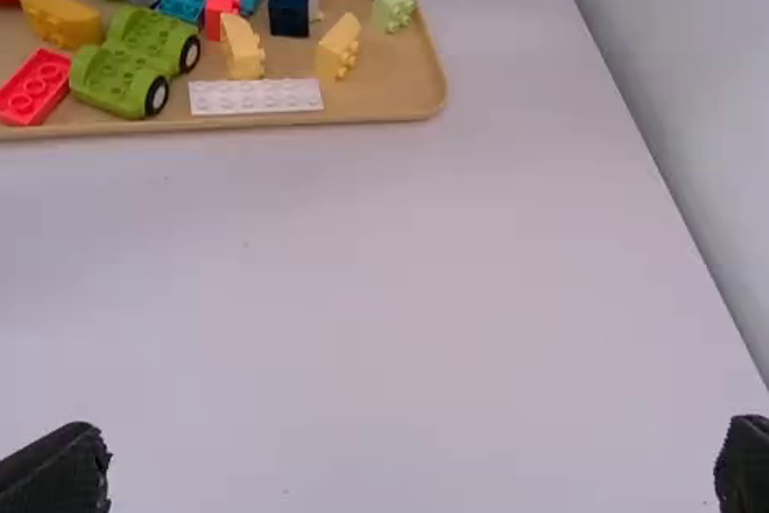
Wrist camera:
### To put the green car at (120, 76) at the image centre by turning the camera, should the camera turn right or left?
left

### In the unaltered camera image, is the green car to the right or left of the gripper?
left

### If the image is split into two equal columns numbered 0 and 1 from the left, which holds the red block at (36, 89), column 1 or column 0?
column 0

### Which way should the gripper drift, right or left, to steer clear of the red block at (36, 89)?
right

